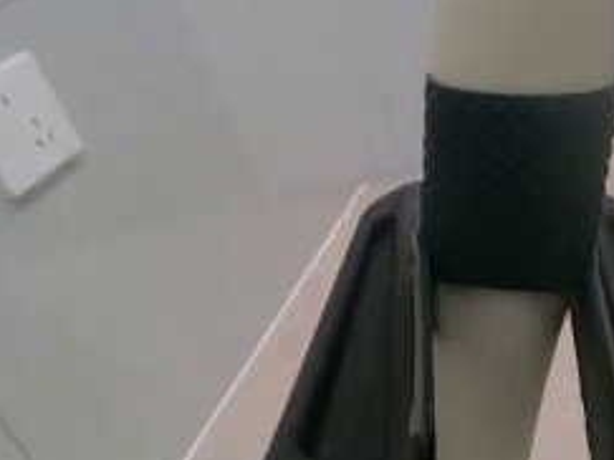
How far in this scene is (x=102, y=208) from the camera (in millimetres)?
732

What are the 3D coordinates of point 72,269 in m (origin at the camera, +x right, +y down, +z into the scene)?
(-0.183, 0.033, 0.691)

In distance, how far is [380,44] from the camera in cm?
129.2

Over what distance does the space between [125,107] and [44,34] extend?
0.321 ft

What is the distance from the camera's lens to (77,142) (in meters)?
0.718

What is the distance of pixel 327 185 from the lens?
3.562 ft

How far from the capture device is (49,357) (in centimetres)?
65.8

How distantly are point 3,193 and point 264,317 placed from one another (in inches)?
13.46

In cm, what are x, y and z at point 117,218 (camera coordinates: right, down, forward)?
(-15.9, -0.8, 74.4)

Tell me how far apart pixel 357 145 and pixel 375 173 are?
2.23 inches

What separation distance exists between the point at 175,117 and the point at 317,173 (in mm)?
271

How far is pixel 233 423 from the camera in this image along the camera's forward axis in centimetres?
79.7

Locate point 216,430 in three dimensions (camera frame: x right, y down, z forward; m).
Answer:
(-0.083, 0.191, 0.794)

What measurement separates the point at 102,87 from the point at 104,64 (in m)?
0.021

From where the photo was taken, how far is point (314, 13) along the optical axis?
3.672ft

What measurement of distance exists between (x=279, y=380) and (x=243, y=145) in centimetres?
26.4

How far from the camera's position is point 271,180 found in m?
0.964

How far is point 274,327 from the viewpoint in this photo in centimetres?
92.4
